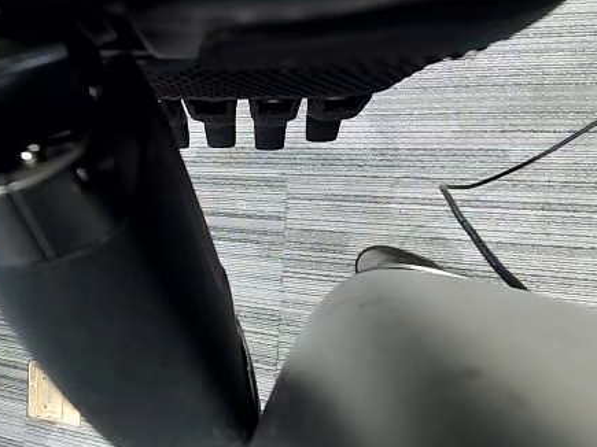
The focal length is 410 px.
Judging from the image, how far is point (566, 358) from point (213, 410), in cm? Don't use digits.
Answer: six centimetres
Say how far point (524, 98) is from point (227, 61). (in cm) Don't use digits.
Answer: sixty centimetres
How far back from the lens is point (524, 98), in cm? Don't use digits.
Answer: fifty-seven centimetres
Tell me how far it is between point (552, 333) and point (202, 329). (in cm) Don't use digits.
Answer: six centimetres
is point (153, 365) behind point (552, 333) depth-wise
Answer: nope
Find the depth of point (202, 329). (in cm) Don't use digits.
Answer: six centimetres
Please verify whether the lens is less than 5 centimetres from point (566, 358).
Answer: nope
